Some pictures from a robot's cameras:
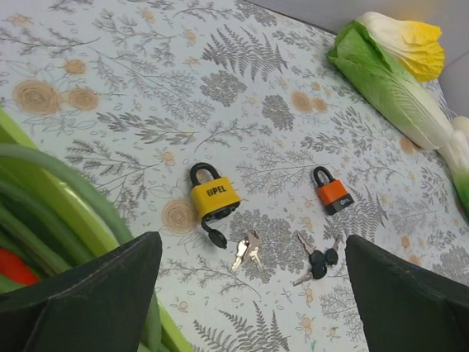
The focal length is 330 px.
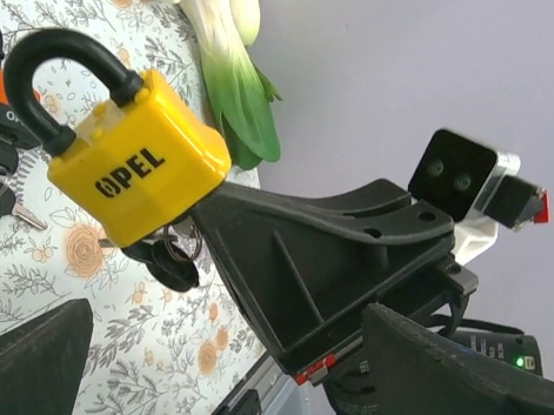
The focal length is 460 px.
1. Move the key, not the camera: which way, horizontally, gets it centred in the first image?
Left
